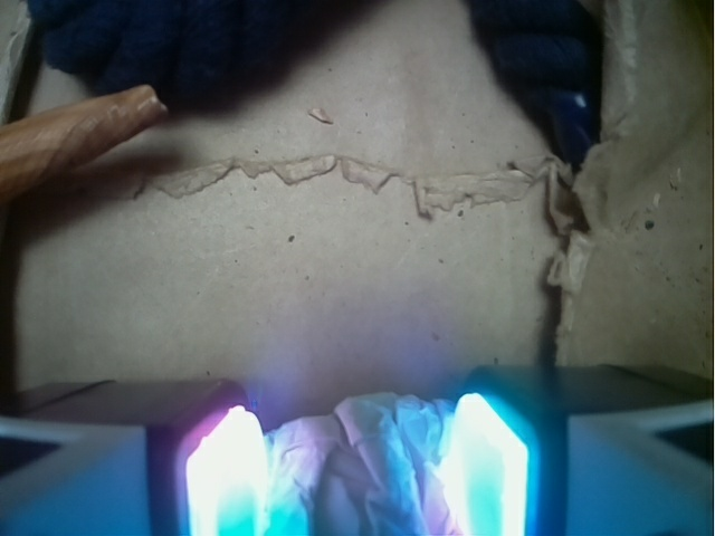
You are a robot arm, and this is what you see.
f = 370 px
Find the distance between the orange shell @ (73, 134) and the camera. around 0.050 m
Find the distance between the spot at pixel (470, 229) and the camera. around 0.069 m
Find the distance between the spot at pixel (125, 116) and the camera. around 0.052 m
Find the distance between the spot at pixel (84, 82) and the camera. around 0.065 m
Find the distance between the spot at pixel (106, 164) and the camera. around 0.065 m
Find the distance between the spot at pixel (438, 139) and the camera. around 0.069 m
